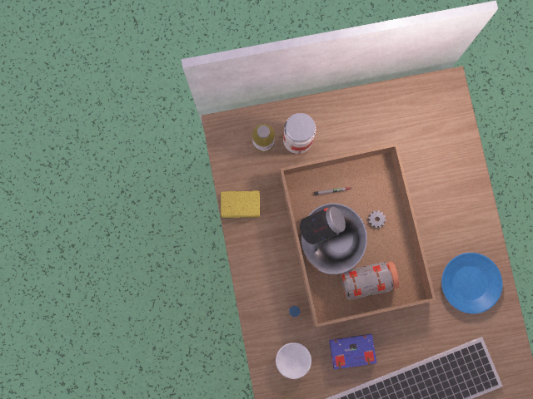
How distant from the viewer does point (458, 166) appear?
200.2cm

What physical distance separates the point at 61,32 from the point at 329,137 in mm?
1367

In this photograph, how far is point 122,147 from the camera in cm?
283.5

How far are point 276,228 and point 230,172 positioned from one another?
18.8cm

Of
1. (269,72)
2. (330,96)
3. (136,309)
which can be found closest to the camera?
(269,72)

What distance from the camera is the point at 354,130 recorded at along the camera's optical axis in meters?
2.015

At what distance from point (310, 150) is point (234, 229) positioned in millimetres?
283

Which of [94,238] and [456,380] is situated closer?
[456,380]

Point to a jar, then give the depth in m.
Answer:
(370, 280), 1.884 m

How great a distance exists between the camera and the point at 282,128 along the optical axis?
2.015 m

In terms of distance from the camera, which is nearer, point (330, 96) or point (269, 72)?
point (269, 72)

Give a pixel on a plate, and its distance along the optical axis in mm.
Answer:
(471, 283), 1957 mm

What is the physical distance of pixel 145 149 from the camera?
283.5cm

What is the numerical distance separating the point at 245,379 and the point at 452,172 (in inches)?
45.37

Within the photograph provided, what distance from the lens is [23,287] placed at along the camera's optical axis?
9.069 ft

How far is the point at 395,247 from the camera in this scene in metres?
1.970

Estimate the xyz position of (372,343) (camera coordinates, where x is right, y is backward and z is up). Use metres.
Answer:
(0.262, -1.907, -0.357)

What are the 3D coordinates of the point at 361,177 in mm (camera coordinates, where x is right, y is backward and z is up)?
(244, -1994, 57)

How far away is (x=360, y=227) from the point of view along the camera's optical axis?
191.5 cm
